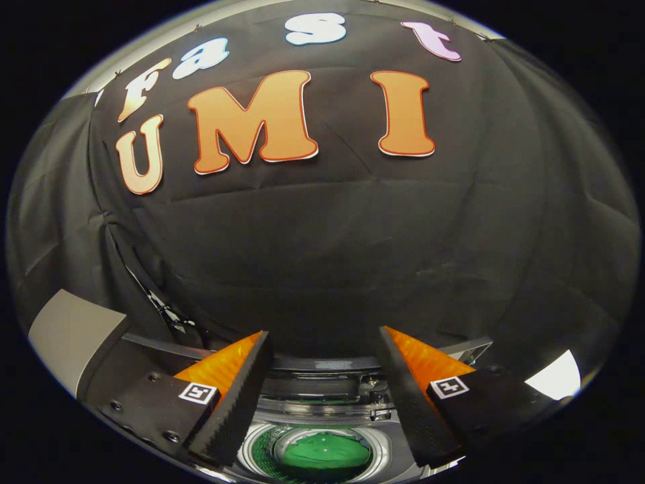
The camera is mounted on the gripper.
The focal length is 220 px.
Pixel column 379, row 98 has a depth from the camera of 474 millimeters.
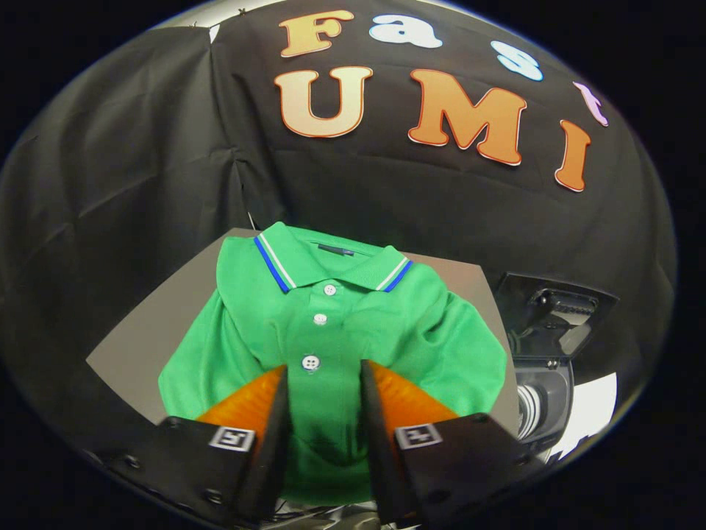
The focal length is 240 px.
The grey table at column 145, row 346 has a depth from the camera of 153 millimeters.
